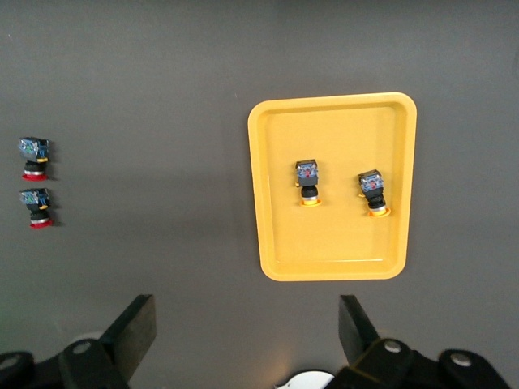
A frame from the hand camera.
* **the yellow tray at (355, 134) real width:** 26.4 cm
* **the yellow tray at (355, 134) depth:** 52.7 cm
